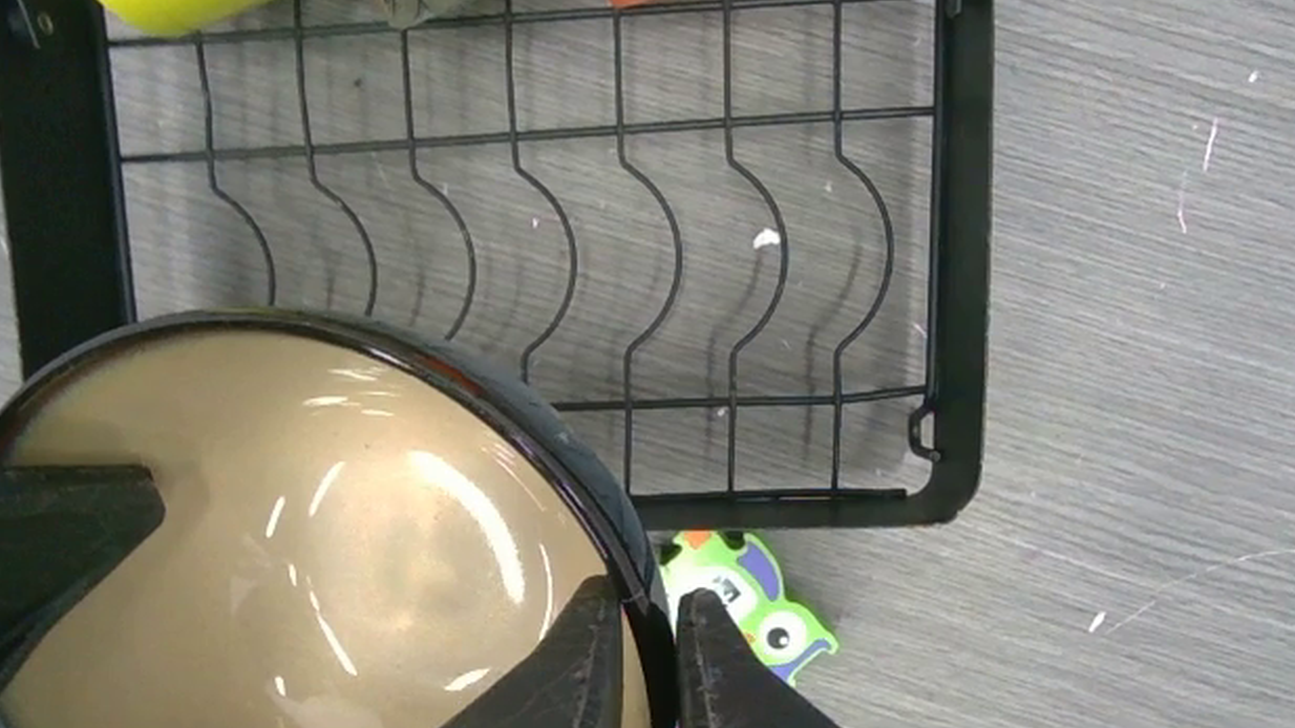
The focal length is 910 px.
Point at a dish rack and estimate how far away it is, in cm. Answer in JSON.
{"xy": [651, 194], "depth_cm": 32.0}
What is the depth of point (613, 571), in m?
0.133
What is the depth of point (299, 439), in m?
0.153
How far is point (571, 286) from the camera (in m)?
0.324
